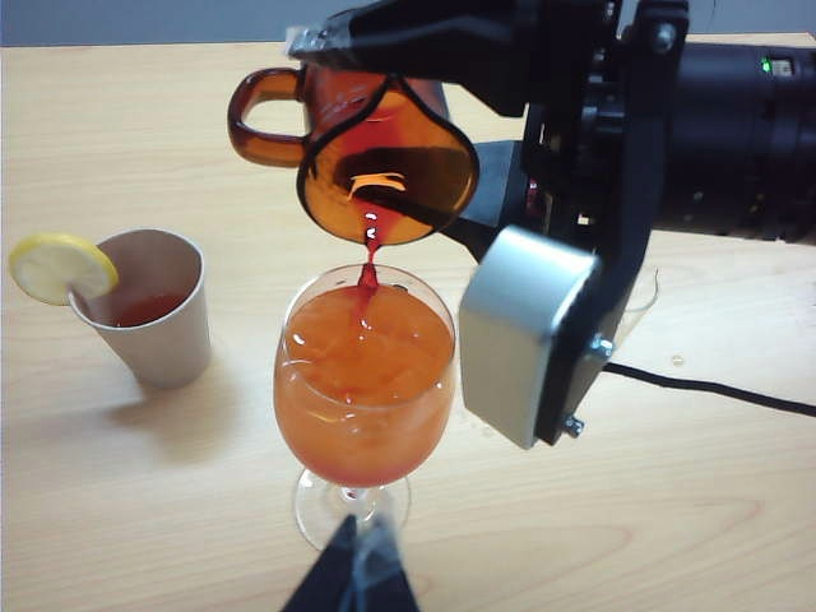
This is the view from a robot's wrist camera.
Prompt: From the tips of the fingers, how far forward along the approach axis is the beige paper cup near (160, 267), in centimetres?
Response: ~28.2 cm.

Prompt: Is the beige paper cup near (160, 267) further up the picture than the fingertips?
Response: Yes.

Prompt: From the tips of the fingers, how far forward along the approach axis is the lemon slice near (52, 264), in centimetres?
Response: ~22.8 cm.

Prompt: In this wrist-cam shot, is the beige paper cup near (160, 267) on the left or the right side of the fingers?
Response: Left.

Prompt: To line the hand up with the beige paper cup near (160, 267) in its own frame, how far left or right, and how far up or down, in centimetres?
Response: 16.4 cm to the left, then 8.3 cm down.

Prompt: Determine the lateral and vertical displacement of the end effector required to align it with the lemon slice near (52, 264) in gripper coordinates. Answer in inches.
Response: 7.7 in to the left, then 2.2 in down.

